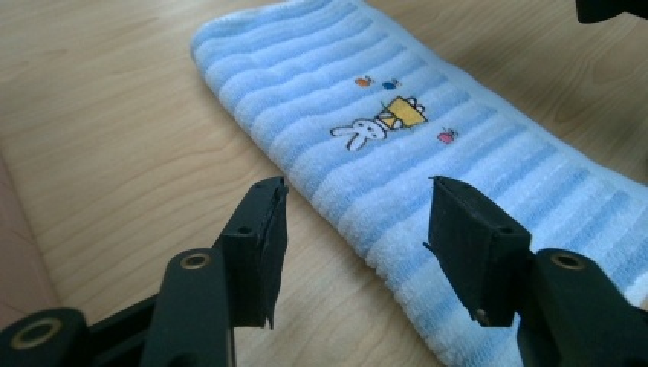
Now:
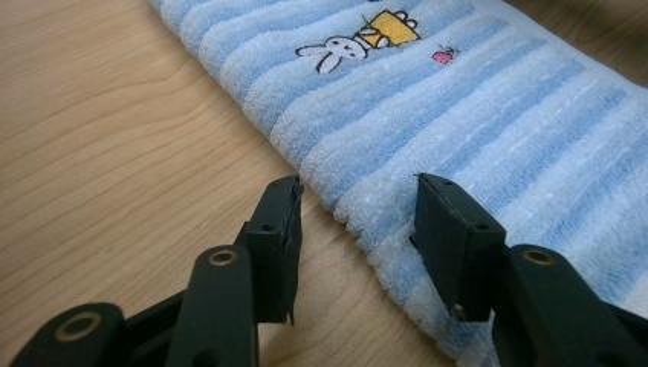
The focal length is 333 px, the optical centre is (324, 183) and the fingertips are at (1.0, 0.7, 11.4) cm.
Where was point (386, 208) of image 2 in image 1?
[405, 255]
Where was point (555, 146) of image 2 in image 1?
[536, 213]
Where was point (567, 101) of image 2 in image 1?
[545, 177]
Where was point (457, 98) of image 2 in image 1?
[458, 175]
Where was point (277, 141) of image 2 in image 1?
[318, 203]
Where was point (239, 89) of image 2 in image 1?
[286, 161]
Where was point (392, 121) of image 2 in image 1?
[409, 190]
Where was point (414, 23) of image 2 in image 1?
[422, 108]
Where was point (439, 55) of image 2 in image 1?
[443, 136]
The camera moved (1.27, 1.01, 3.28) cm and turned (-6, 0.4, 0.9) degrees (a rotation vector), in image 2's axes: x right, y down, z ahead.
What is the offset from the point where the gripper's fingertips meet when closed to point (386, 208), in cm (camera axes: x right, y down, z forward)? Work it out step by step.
Match in image 1: (405, 255)
Lens distortion: small
Without the rotation = (405, 255) rotated by (6, -0.4, -0.9) degrees = (402, 218)
Disparity in x = 402 - 386 = 16 px
Pixels from centre = 402 - 324 = 78 px
Depth = (focal length * move right - pixels from centre * move ahead) / disparity = (333 * 1.27 - 78 * 3.28) / 16 = (422.91 - 255.84) / 16 = 167.07 / 16 = 10.4 cm
Right of the camera = (x - centre x) * depth / focal length = (386 - 324) * 10.4 / 333 = 1.9 cm
Down from the camera = (y - centre y) * depth / focal length = (208 - 183) * 10.4 / 333 = 0.8 cm
From the fingertips = (right, down, depth) - fingertips = (1.9, 0.8, 10.4) - (1.0, 0.7, 11.4) = (0.9, 0.1, -1.0) cm
Would the fingertips close on that exact spot? yes
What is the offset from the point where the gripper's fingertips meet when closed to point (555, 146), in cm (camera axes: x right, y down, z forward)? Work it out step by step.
Match in image 1: (536, 213)
Lens distortion: small
Without the rotation = (536, 213) rotated by (6, -0.4, -0.9) degrees = (532, 175)
Disparity in y = 175 - 146 = 29 px
Pixels from centre = 175 - 183 = -8 px
Depth = (focal length * move down - pixels from centre * move ahead) / disparity = (333 * 1.01 - (-8) * 3.28) / 29 = (336.33 - (-26.24)) / 29 = 362.57 / 29 = 12.5 cm
Right of the camera = (x - centre x) * depth / focal length = (555 - 324) * 12.5 / 333 = 8.7 cm
Down from the camera = (y - centre y) * depth / focal length = (146 - 183) * 12.5 / 333 = -1.4 cm
From the fingertips = (right, down, depth) - fingertips = (8.7, -1.4, 12.5) - (1.0, 0.7, 11.4) = (7.7, -2.1, 1.1) cm
Would the fingertips close on that exact spot? no
